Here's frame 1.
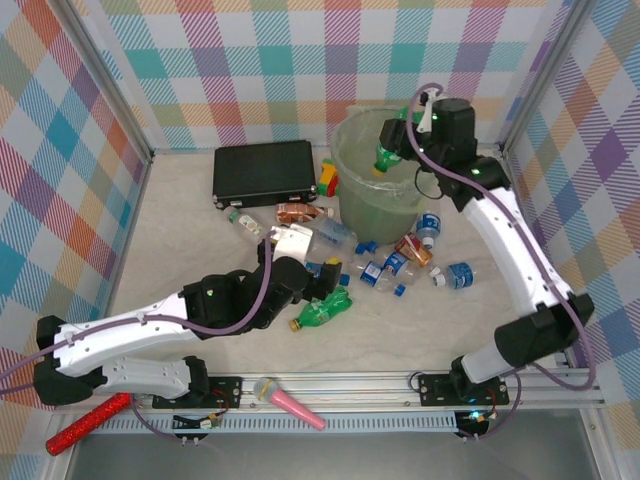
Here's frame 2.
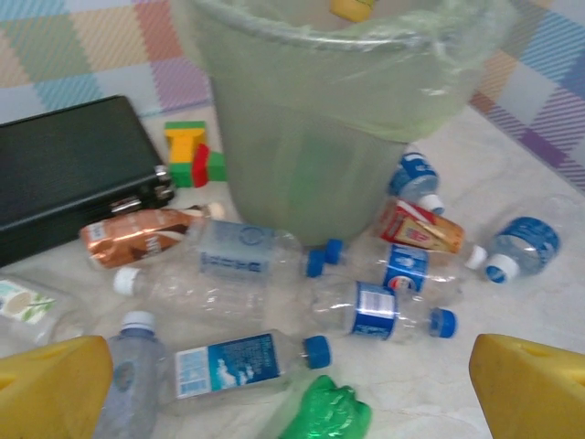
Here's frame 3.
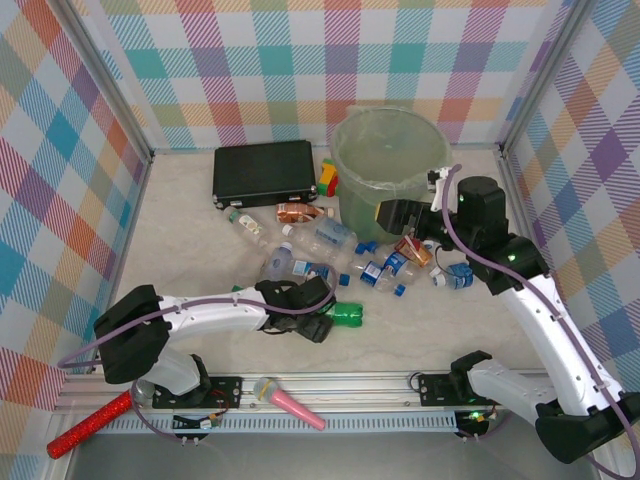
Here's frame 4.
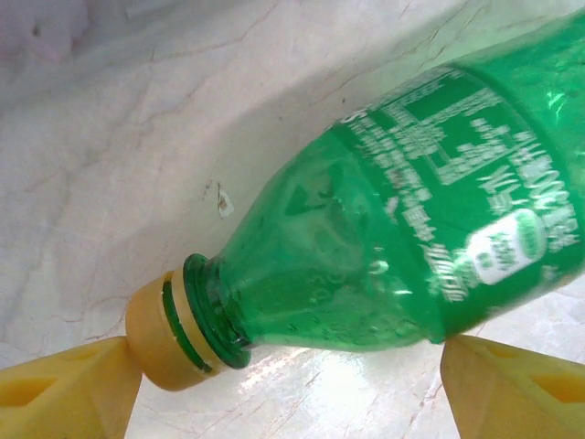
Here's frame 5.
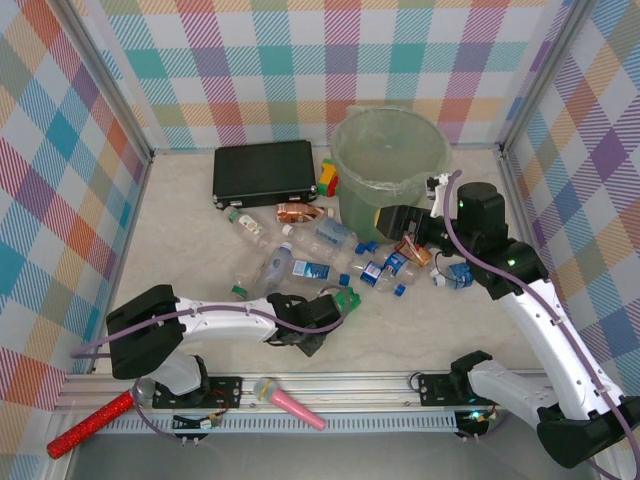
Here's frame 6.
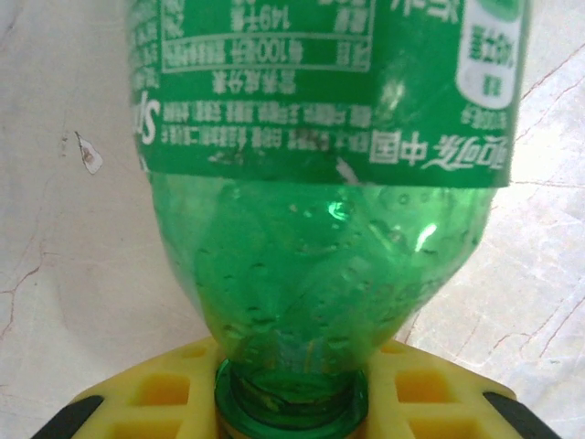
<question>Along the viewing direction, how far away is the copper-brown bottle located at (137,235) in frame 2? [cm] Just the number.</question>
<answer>40</answer>
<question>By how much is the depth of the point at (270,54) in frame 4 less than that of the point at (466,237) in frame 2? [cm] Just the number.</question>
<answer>37</answer>
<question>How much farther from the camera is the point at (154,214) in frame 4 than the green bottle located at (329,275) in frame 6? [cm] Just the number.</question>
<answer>7</answer>
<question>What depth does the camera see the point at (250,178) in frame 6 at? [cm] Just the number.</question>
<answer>5</answer>
